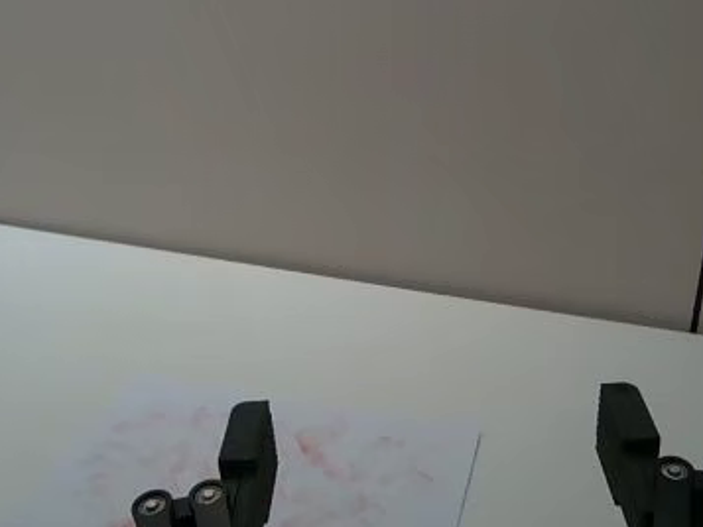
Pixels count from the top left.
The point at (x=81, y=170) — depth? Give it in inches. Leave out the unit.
25.6

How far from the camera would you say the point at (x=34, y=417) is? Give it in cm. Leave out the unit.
45.7

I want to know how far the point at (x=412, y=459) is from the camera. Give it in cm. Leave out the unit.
42.0

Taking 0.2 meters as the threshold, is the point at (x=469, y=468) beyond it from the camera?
Yes.

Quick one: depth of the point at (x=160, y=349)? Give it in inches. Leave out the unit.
20.4

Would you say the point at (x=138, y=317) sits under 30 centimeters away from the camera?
No.

